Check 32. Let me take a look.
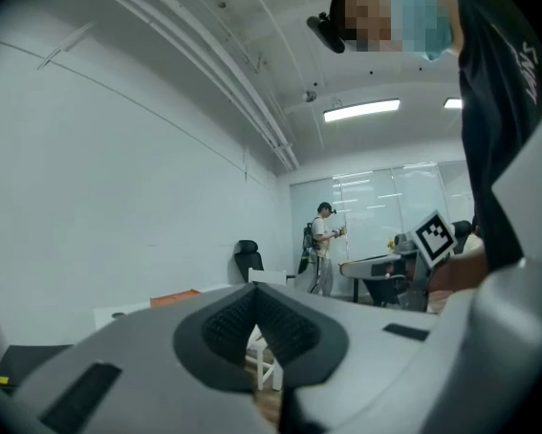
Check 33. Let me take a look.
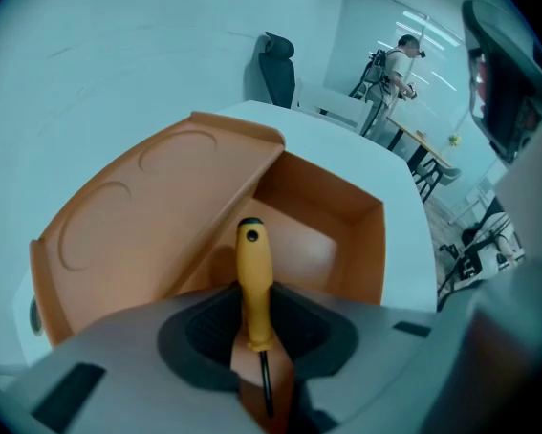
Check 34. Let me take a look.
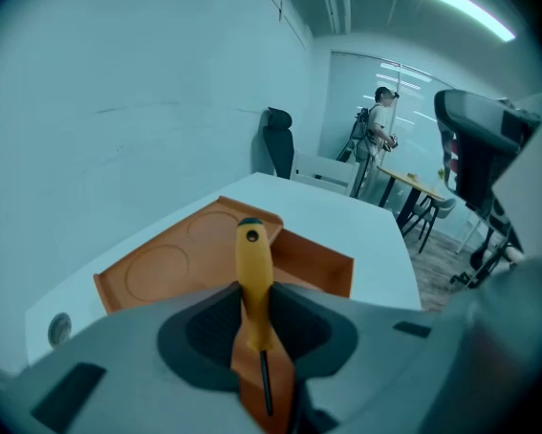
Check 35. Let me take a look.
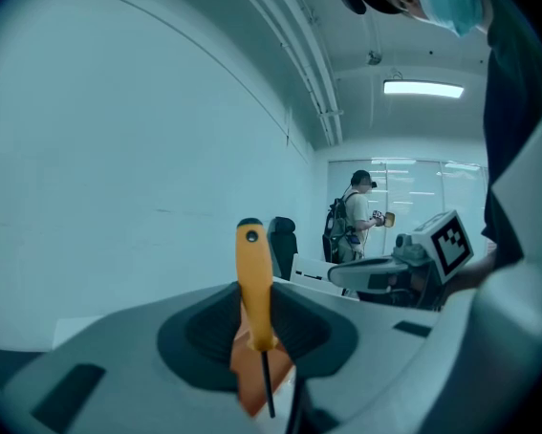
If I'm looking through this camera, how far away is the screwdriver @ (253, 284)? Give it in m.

approximately 0.10 metres

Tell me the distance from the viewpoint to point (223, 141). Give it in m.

approximately 0.82 metres

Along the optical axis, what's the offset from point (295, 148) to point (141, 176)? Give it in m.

approximately -1.44 metres

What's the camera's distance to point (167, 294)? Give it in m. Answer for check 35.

approximately 0.57 metres

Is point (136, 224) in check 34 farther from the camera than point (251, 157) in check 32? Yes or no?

no

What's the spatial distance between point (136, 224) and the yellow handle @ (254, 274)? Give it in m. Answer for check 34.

approximately 0.61 metres

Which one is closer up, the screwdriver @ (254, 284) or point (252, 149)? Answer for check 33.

the screwdriver @ (254, 284)

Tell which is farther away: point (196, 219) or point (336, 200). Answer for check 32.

point (336, 200)

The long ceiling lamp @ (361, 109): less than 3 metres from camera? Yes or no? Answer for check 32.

yes

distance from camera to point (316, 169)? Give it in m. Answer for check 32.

approximately 3.05 metres

